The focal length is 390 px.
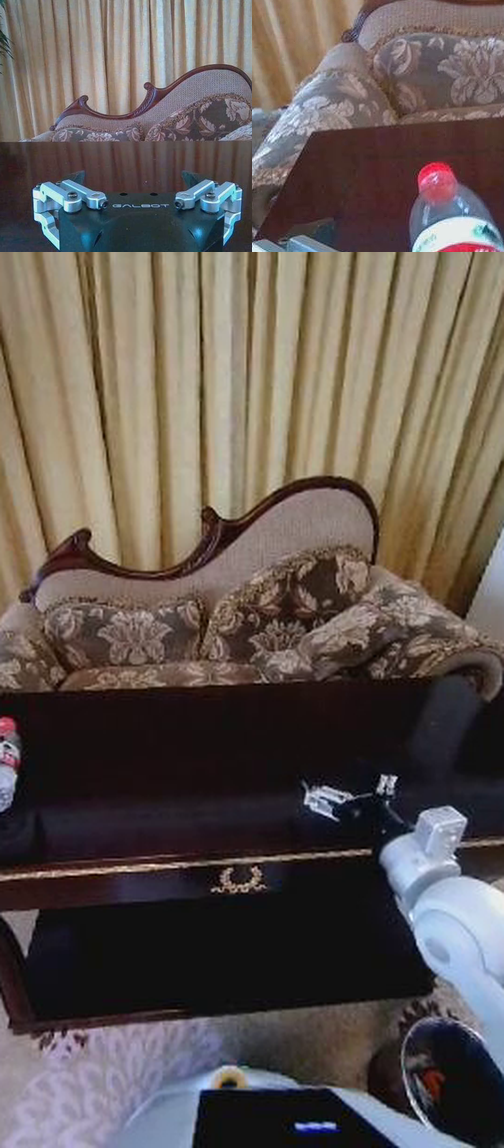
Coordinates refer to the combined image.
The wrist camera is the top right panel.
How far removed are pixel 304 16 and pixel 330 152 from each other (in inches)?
74.03

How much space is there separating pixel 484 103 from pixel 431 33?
312 mm

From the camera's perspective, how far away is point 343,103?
1.168 m

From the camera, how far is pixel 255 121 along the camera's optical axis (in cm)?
252.2

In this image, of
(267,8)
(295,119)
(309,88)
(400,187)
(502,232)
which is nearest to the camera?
(502,232)

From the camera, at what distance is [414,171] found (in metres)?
0.410

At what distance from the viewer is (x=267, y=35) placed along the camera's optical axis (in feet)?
7.449

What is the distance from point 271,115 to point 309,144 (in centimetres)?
209.8

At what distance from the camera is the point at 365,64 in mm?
1438

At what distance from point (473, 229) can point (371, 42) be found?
1.342 meters

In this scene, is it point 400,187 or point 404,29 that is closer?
point 400,187

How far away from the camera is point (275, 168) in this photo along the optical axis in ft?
2.833

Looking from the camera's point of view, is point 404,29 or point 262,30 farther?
point 262,30

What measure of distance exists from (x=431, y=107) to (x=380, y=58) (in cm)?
25.2

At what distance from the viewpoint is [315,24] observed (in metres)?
2.235

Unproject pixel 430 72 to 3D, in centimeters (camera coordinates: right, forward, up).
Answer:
(18.4, 135.1, 18.6)

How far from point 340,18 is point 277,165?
1486 mm

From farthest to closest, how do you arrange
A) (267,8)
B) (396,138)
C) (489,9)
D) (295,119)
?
(267,8) > (489,9) > (295,119) > (396,138)

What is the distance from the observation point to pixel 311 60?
7.598 ft

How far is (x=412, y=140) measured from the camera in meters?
0.465

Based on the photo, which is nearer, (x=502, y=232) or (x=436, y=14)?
(x=502, y=232)

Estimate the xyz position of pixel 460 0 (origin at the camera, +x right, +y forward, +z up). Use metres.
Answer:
(0.327, 1.534, 0.495)

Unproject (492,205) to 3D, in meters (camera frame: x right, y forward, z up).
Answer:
(0.103, 0.343, -0.071)
